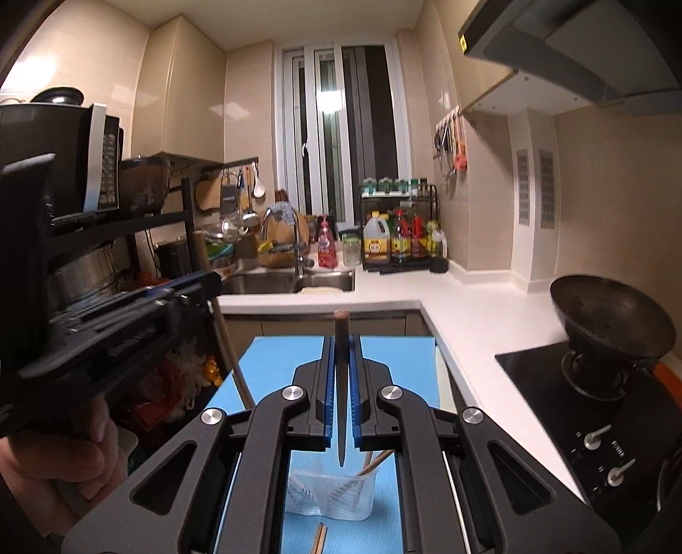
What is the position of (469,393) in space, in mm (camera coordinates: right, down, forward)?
(246, 216, 421)

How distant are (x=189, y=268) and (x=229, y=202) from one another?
0.550 metres

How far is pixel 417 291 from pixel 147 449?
110.8 cm

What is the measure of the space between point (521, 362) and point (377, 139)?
4.358ft

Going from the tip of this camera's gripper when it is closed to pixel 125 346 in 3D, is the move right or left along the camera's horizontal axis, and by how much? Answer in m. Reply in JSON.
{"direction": "left", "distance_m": 0.074}

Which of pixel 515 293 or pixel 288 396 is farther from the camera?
pixel 515 293

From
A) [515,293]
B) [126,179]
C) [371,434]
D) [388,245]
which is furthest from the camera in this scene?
[388,245]

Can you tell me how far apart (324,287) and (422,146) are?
92.7 cm

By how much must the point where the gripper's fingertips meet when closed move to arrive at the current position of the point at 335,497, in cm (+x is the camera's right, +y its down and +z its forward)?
(-0.6, 22.6, 10.6)

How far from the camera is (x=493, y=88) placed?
519 mm

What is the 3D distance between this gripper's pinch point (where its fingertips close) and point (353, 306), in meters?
0.773

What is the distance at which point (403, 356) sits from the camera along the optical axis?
24.39 inches

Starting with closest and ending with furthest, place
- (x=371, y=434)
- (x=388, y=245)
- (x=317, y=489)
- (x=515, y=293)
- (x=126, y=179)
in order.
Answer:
(x=371, y=434), (x=317, y=489), (x=126, y=179), (x=515, y=293), (x=388, y=245)

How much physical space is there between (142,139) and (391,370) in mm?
1248

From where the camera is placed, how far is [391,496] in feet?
0.923

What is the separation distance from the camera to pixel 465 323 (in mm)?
675

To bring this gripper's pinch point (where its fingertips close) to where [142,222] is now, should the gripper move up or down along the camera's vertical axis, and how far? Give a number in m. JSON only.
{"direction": "up", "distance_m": 0.195}

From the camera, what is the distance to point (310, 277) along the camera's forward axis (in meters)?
1.303

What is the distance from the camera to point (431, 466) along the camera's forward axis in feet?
0.160

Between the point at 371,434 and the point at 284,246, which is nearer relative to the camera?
the point at 371,434

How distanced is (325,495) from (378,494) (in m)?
0.106

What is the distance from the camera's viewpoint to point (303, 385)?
0.086m

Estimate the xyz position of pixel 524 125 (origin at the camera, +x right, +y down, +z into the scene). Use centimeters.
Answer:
(68.3, -57.0, 66.2)

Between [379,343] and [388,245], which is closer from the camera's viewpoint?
[379,343]

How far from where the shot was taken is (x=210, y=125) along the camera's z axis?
112.2 cm

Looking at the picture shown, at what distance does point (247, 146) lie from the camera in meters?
1.300

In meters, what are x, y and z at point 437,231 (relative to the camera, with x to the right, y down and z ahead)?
(0.445, -0.221, 1.131)
